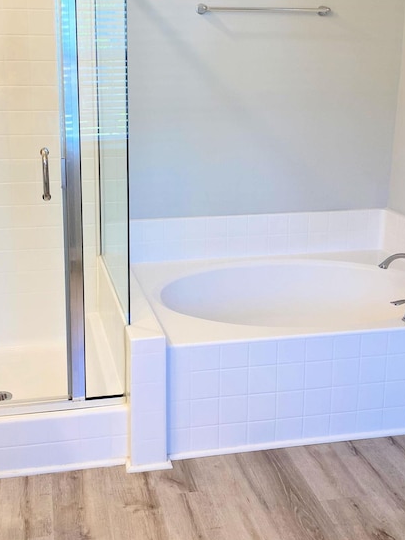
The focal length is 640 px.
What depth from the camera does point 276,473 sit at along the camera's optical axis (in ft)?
7.90

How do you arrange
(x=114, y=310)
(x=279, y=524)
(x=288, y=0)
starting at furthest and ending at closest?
(x=288, y=0) > (x=114, y=310) > (x=279, y=524)

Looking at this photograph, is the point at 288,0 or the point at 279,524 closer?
the point at 279,524

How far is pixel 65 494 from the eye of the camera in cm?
223

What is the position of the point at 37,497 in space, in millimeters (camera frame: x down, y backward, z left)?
(768, -2214, 561)

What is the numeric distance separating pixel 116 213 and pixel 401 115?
172 cm

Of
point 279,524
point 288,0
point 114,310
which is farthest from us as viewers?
point 288,0

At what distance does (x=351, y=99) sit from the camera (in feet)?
11.0

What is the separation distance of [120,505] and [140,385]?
15.6 inches

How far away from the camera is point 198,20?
9.94 feet

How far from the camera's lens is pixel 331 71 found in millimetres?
3277

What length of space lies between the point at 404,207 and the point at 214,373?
1612mm

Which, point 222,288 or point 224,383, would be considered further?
point 222,288

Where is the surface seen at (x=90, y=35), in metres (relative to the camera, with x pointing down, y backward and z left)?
(-0.82, -2.18, 0.39)

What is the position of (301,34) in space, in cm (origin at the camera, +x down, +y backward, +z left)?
(-118, -318, -50)

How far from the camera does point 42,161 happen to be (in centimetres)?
309

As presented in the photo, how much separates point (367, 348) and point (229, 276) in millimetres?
892

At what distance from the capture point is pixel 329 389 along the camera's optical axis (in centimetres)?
259

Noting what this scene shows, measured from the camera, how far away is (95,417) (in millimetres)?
2362

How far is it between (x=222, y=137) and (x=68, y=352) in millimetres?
1398

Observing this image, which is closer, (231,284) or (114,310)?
(114,310)

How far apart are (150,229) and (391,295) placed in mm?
1246

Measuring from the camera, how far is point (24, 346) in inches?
121
